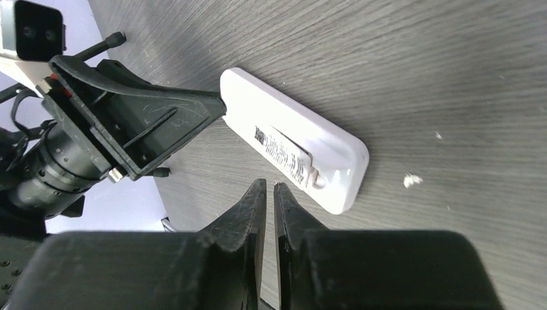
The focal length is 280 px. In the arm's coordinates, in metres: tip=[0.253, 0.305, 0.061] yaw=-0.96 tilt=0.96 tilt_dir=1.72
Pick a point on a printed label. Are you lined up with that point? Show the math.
Printed label: pixel (280, 150)
Going straight down, the gripper lands at: (304, 171)
Error right in the picture ≈ -0.020 m
Error up in the picture ≈ 0.006 m
Picture right, in the arm's axes = (cos(yaw), sin(yaw)) = (cos(-0.96), sin(-0.96)) = (0.574, -0.819)
Picture up, in the arm's axes = (-sin(yaw), cos(yaw)) = (0.819, 0.574)
Move = error right × picture right + error up × picture up = -0.020 × (0.574, -0.819) + 0.006 × (0.819, 0.574) = (-0.007, 0.020) m
Goal = tip + move = (0.253, 0.305) + (-0.007, 0.020) = (0.246, 0.325) m
Length of the move = √((-0.007)² + 0.020²) = 0.021 m
Lined up (within 0.02 m)? 0.021 ≥ 0.02, so no
